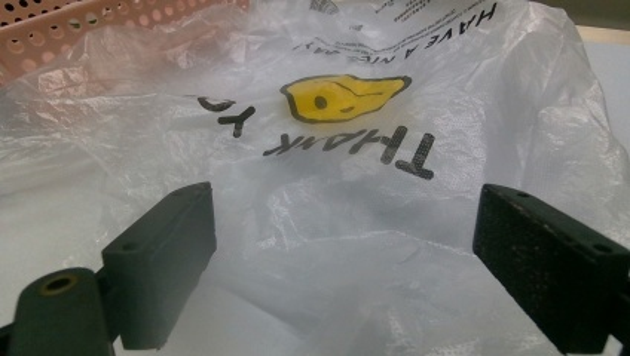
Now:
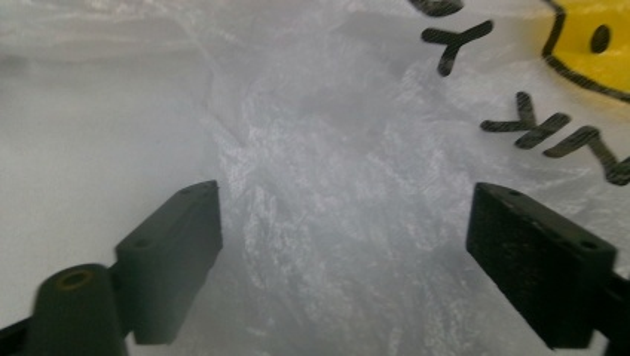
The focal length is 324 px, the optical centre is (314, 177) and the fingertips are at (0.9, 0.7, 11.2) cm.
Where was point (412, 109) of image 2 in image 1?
[224, 157]
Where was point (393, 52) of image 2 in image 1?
[204, 132]
